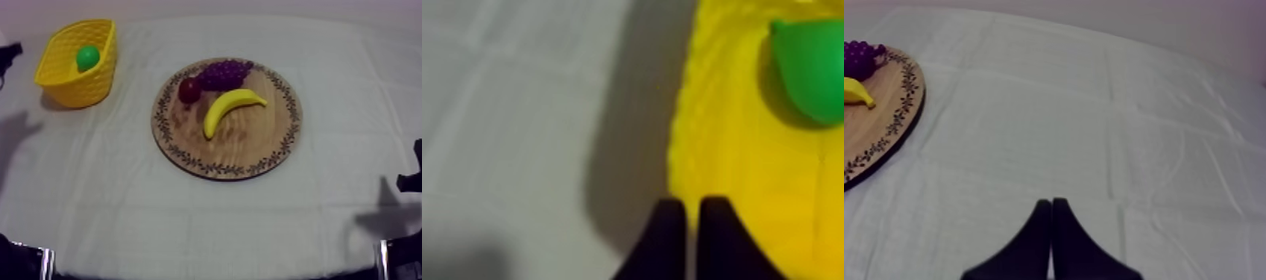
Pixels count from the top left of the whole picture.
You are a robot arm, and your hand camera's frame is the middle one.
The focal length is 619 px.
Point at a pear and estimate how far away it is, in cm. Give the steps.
Position in the image: (832, 70)
Endpoints: (831, 20), (831, 126)
Apparent size = 126 - 20 = 106 px
Physical size ~ 6.7 cm
Depth = focal length * physical size / apparent size = 619 * 6.7 / 106 = 39.1 cm
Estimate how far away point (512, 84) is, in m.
0.400
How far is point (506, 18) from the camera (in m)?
0.427
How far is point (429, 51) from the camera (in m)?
0.406
